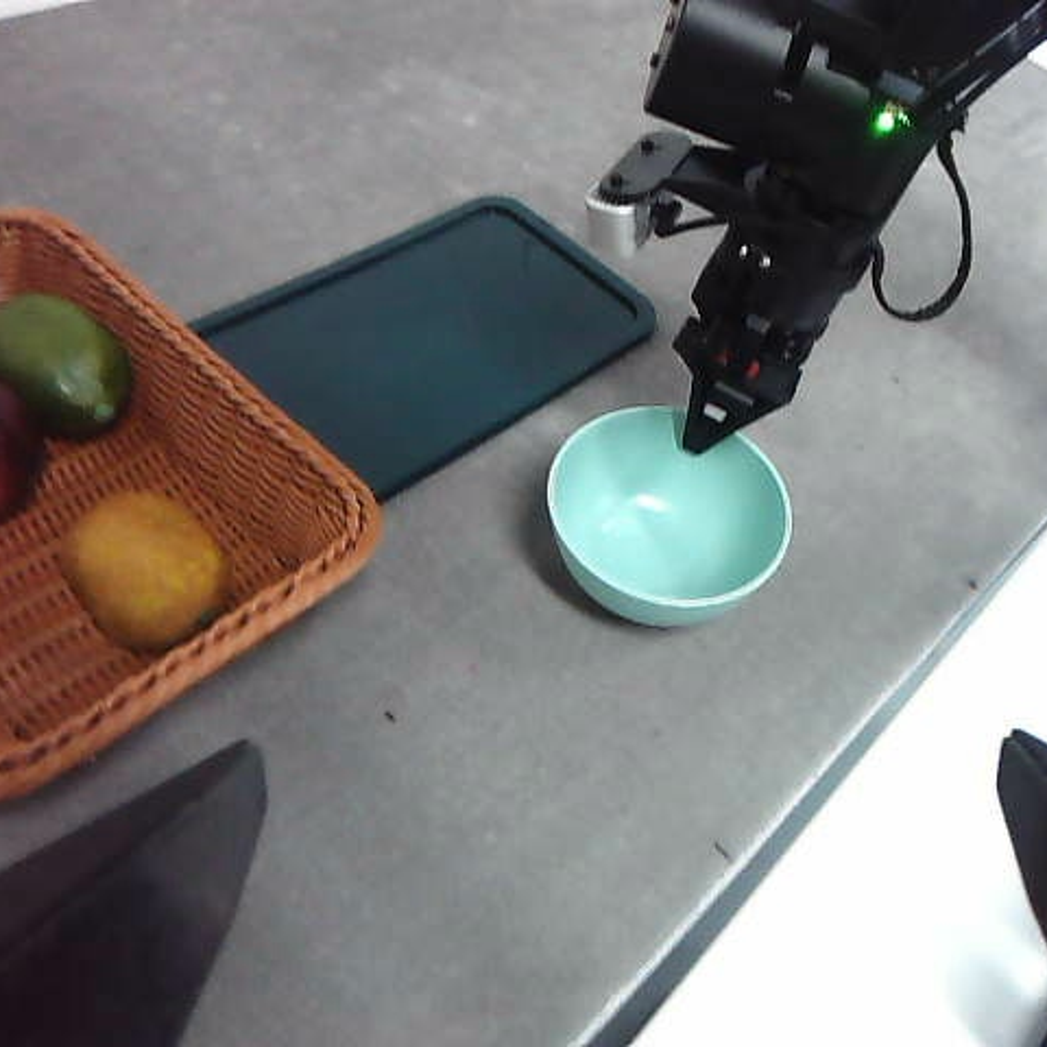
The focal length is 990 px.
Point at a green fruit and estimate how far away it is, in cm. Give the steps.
Pixel: (59, 360)
Edges: (2, 304), (118, 420)
Apparent size = sqrt((118 - 2)^2 + (420 - 304)^2) = 164 px
Real size: about 7.5 cm
Depth = focal length * real size / apparent size = 990 * 7.5 / 164 = 45.3 cm
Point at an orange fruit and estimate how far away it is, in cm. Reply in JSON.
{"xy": [142, 568], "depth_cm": 40.6}
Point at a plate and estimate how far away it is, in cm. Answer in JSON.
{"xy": [426, 328], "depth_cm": 59.7}
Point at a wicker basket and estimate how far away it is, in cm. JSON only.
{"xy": [251, 467], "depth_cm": 46.3}
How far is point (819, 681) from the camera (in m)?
0.49
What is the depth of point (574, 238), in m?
0.68
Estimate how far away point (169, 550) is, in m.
0.41
